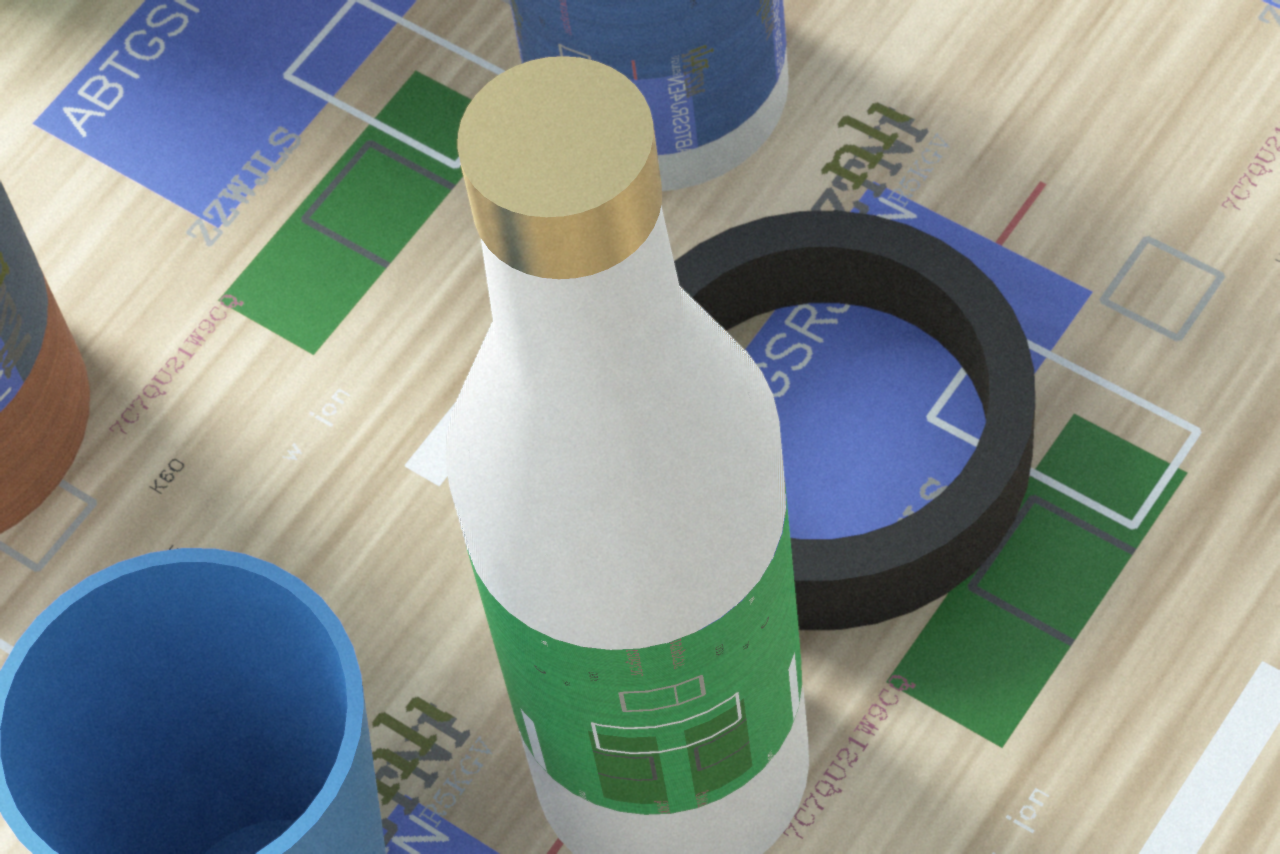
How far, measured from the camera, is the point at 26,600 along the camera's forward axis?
695mm

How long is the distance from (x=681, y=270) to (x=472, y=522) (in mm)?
174

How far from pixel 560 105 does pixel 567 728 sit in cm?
16.1

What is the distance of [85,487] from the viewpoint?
709 mm

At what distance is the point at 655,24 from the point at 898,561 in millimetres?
133

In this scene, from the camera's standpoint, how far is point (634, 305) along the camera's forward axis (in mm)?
483

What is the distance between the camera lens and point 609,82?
1.532 ft

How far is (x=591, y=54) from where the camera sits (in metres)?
0.694

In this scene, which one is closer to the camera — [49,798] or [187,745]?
[49,798]

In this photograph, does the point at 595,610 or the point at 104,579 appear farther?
the point at 104,579

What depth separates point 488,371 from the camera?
1.687 feet

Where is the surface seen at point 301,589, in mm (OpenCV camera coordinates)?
(-64, 31, 572)

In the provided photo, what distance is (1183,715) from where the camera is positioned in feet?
2.153

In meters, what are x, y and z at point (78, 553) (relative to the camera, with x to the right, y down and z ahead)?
(-0.129, 0.029, 0.700)

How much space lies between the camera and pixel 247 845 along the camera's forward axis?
2.150 feet

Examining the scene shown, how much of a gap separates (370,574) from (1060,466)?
0.158m

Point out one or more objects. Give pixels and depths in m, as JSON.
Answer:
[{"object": "bottle", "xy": [621, 490], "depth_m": 0.513}]
